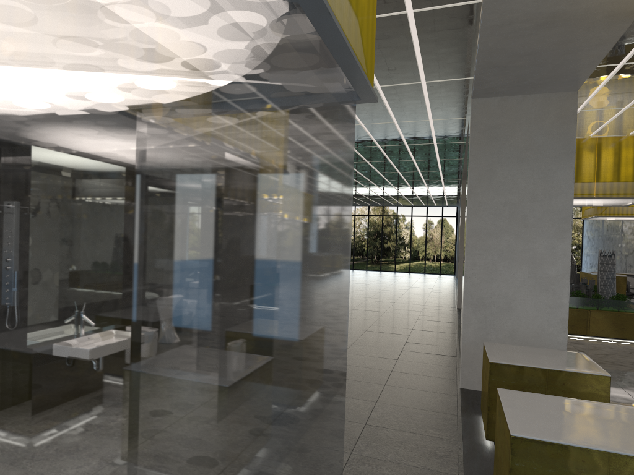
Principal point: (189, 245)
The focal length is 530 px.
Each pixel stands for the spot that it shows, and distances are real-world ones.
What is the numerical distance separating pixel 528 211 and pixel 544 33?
374cm

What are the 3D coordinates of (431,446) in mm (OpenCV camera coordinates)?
(3194, 2646, 6960)

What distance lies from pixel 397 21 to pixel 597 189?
458 inches

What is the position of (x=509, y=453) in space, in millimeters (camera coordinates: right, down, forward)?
(2601, 1691, 4289)

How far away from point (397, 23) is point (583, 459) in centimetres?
617

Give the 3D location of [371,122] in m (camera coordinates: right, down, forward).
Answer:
(4.94, -3.34, 14.27)

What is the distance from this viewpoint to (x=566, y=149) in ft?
29.8

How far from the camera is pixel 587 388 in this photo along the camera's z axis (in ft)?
21.2

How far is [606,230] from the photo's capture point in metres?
34.7

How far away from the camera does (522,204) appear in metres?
9.39

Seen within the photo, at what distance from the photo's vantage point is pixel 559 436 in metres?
4.24

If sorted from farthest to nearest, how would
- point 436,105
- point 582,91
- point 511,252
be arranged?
point 436,105 → point 582,91 → point 511,252

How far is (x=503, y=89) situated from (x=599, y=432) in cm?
666

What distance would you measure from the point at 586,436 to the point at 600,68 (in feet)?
26.6

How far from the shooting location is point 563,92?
9.11 metres

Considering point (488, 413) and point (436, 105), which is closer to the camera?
point (488, 413)

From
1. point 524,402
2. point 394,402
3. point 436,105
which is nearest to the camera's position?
point 524,402

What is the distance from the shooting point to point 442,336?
1529 cm

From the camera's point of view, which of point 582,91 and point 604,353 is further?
point 604,353

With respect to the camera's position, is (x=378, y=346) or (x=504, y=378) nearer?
(x=504, y=378)

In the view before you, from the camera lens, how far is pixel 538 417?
470cm

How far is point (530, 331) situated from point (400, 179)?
18.8 meters

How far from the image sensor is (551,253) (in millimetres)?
9197
